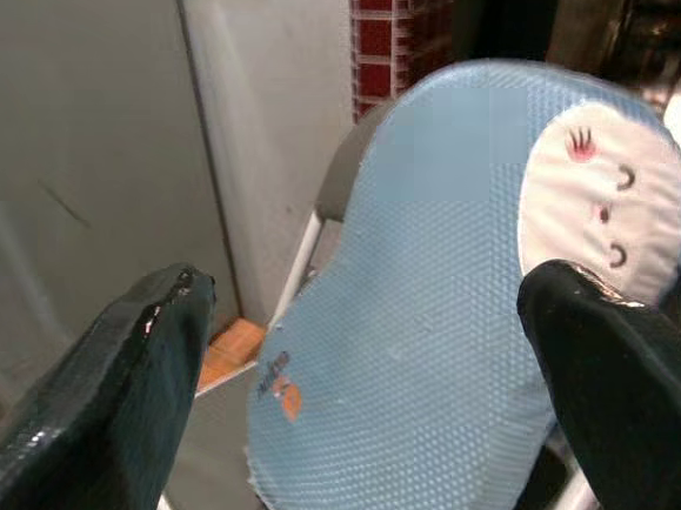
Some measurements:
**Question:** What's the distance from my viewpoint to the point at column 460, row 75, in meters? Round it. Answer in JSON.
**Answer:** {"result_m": 0.38}

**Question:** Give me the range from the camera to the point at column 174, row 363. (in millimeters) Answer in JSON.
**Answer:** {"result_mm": 78}

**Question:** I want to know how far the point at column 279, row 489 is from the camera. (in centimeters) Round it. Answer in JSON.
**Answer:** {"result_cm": 42}

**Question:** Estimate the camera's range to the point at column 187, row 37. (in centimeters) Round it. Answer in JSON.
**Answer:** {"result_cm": 78}

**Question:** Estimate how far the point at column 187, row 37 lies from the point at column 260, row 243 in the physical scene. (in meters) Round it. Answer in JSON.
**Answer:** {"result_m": 0.39}

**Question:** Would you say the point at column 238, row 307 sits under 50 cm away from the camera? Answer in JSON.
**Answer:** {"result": false}

